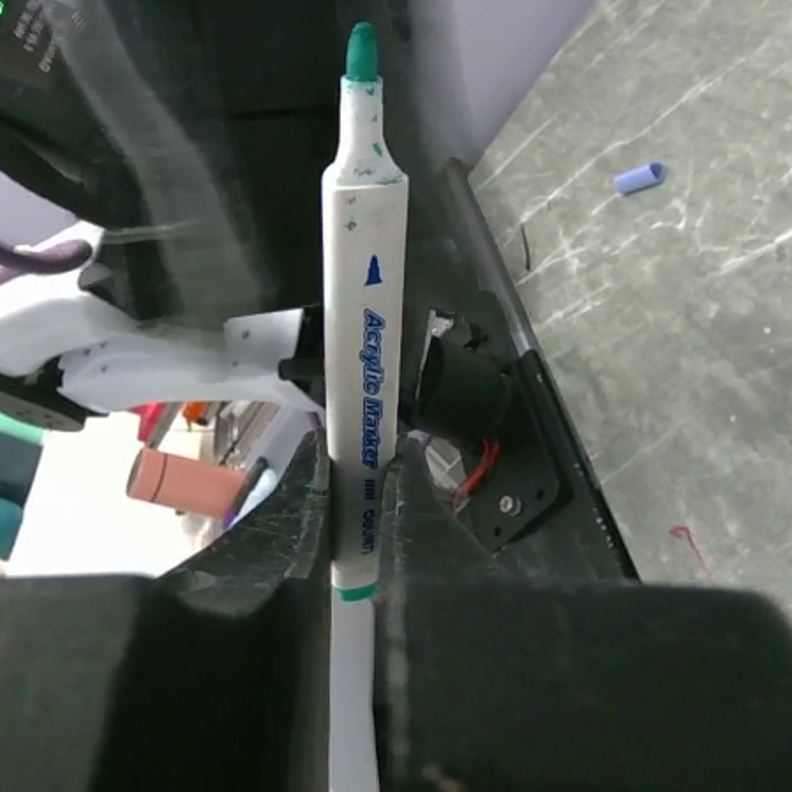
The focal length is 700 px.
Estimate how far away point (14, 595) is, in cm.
3.3
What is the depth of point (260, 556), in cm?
8.2
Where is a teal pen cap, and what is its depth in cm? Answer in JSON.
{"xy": [362, 60], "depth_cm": 9.0}
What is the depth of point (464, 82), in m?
0.62
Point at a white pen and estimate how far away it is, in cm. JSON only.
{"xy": [362, 184], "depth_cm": 9.8}
